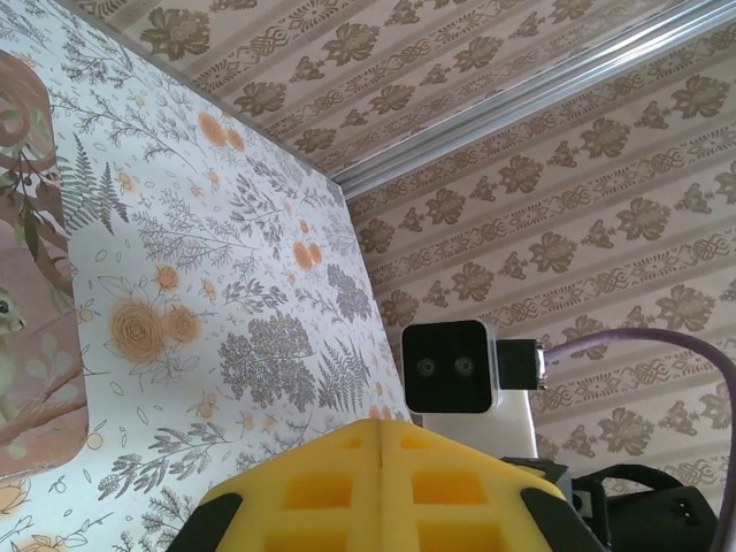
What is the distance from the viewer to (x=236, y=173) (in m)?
0.50

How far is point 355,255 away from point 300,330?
0.27 metres

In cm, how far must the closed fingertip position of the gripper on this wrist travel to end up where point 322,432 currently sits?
40.2

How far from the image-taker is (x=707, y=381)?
0.61 m

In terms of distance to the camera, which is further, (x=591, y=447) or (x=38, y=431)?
(x=591, y=447)

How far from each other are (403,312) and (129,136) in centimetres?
52.5

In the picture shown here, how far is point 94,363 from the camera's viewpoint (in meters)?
0.27

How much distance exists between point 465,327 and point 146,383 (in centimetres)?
22.4

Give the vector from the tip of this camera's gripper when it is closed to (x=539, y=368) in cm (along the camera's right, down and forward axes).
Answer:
(7.0, 0.5, 9.7)

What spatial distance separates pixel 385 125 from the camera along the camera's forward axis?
735 mm

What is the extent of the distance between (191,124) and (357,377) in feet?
1.17

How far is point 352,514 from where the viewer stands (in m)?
0.06

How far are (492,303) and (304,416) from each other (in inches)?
15.78

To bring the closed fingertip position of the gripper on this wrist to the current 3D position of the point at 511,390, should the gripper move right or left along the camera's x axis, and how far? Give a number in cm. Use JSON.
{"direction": "right", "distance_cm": 5.8}

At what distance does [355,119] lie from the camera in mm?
692

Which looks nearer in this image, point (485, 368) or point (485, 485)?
point (485, 485)

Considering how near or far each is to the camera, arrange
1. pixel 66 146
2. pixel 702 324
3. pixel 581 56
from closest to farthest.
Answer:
pixel 66 146, pixel 702 324, pixel 581 56

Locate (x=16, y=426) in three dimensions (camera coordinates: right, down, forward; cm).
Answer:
(-11.9, 5.0, 14.9)

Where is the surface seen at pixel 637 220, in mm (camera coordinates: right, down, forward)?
(399, -85, 667)

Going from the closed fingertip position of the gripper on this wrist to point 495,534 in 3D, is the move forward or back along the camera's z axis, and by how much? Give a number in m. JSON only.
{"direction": "back", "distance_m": 0.035}

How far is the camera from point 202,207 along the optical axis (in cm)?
42.4

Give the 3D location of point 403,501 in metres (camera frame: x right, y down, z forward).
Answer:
(0.004, 0.032, 0.062)

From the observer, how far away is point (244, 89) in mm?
558

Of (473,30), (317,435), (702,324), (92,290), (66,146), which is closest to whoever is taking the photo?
(92,290)

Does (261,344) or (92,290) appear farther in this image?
(261,344)

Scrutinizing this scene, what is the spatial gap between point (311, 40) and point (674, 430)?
70.2 cm

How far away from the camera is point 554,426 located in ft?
2.21
